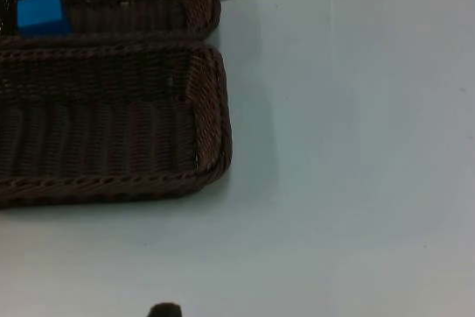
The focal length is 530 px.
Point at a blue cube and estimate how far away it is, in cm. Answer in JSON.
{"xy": [42, 14], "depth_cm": 59.9}
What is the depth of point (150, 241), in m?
0.48
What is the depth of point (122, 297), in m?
0.44
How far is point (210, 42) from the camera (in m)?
0.67
